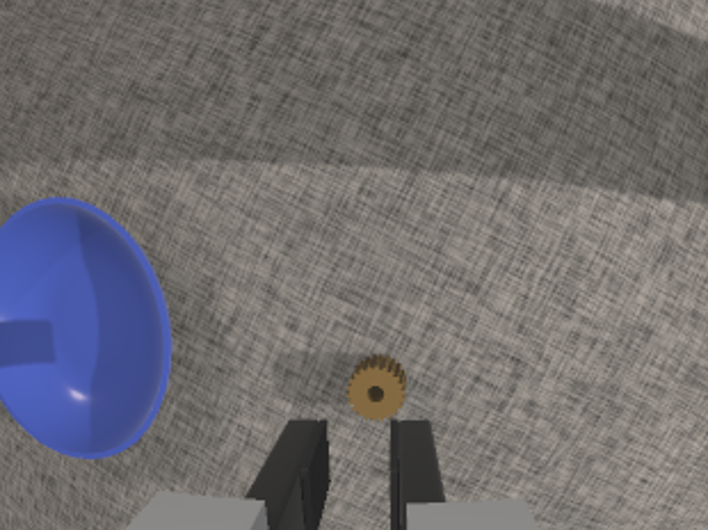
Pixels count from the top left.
1. Distance of the bowl near (74, 327) from camera < 10 cm? Yes or no?
No
2. Distance of the gear near (382, 378) from camera < 9.5 cm? Yes or no?
No
3. Distance of the spot at (574, 487) from camera < 40 cm? Yes or no?
Yes
4. Distance of the spot at (677, 133) from camera < 12 cm? Yes or no?
No
5. Distance of the spot at (165, 442) from camera < 10 cm? Yes or no?
No
